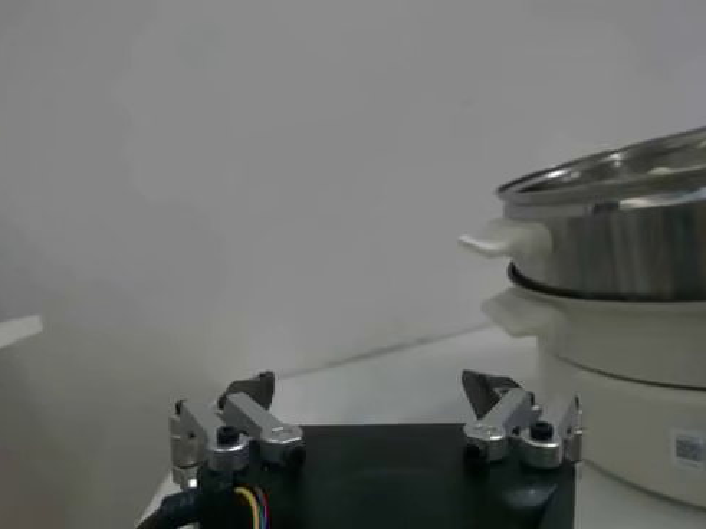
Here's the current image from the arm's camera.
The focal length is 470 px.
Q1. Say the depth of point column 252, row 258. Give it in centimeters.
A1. Around 68.9 centimeters.

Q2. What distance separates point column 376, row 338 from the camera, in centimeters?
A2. Its depth is about 71.7 centimeters.

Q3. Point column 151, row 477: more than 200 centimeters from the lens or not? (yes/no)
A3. no

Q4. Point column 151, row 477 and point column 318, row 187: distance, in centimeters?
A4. Just about 53.8 centimeters.

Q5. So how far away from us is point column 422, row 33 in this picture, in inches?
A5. It's 25.2 inches away.

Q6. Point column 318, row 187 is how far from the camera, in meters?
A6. Around 0.673 meters.

